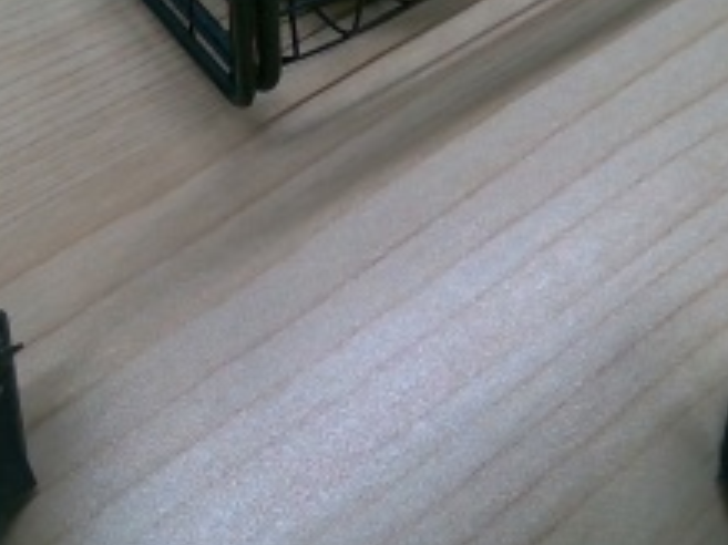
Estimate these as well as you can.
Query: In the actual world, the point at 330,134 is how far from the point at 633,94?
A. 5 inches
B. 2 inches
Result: B.
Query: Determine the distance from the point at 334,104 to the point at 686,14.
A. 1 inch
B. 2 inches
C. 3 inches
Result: C.
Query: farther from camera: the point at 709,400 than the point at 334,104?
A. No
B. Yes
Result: A.
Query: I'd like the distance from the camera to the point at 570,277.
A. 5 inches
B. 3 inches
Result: A.
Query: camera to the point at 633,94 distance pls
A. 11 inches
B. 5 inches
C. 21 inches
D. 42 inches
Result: B.
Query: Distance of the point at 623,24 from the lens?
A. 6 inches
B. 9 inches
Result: A.
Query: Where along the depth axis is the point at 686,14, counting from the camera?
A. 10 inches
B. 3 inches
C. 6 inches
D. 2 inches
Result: C.
